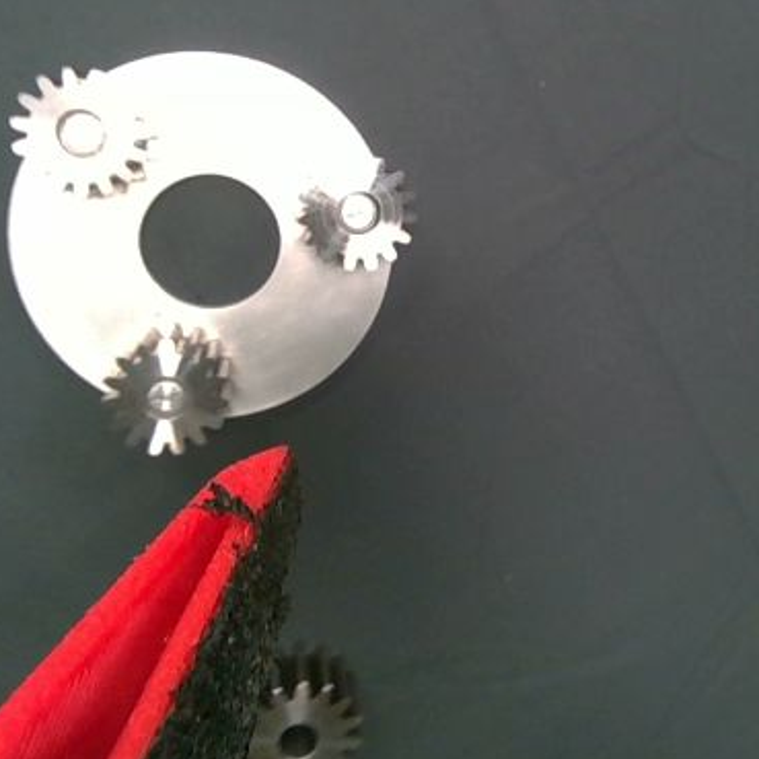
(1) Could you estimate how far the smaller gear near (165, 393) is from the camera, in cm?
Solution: 28 cm or so.
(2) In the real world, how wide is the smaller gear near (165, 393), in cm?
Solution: Maybe 4 cm.
